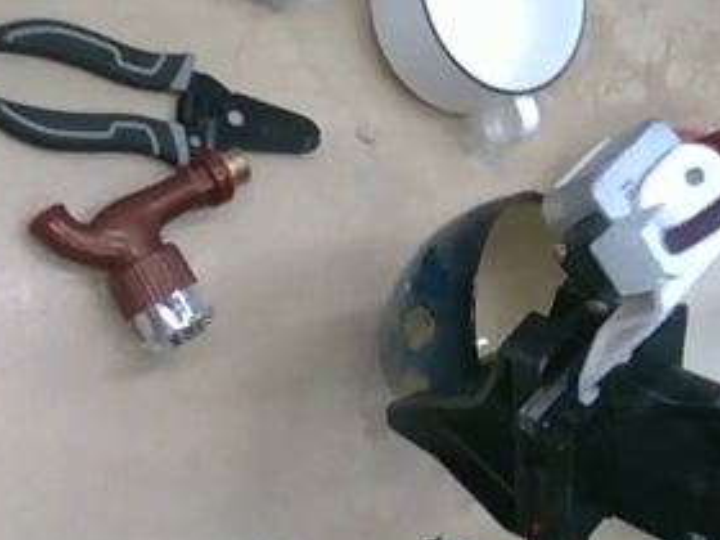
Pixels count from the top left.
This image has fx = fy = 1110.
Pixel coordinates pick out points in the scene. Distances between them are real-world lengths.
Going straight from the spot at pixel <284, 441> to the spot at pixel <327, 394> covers 0.035m.
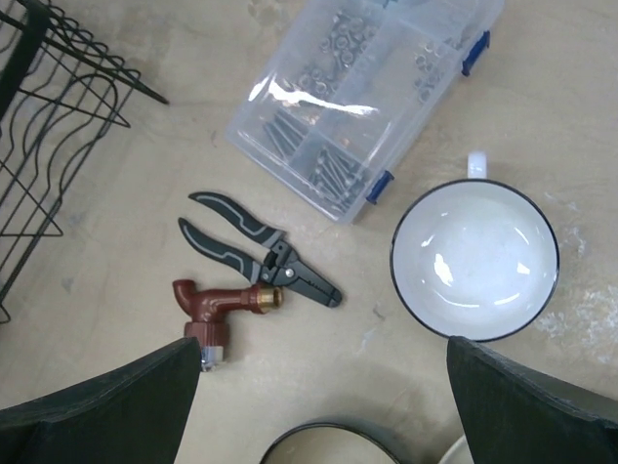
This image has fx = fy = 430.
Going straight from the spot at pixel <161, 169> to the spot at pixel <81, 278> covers 0.152m.
